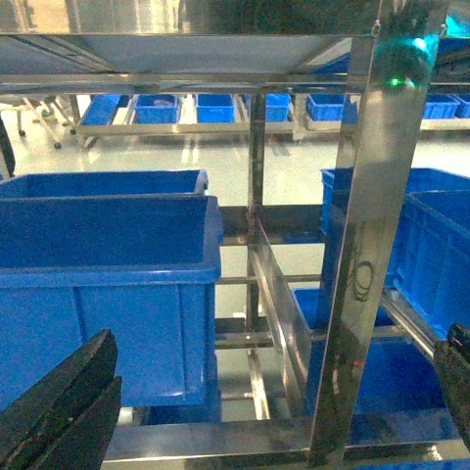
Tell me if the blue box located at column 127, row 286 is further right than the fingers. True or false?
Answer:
false
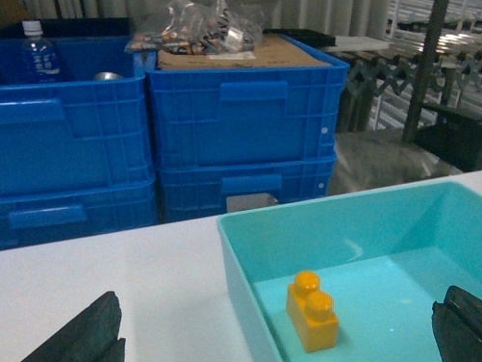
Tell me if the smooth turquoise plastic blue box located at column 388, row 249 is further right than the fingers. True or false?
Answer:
true
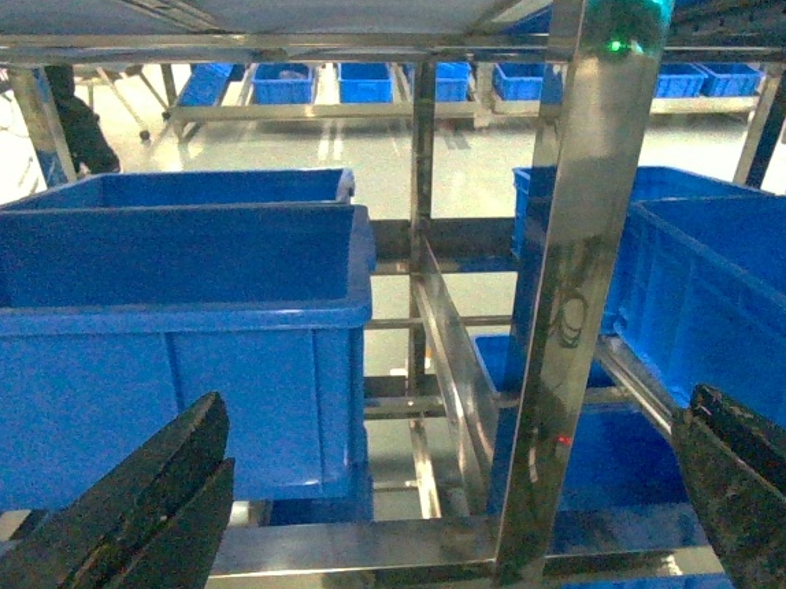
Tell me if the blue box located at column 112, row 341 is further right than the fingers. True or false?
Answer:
false
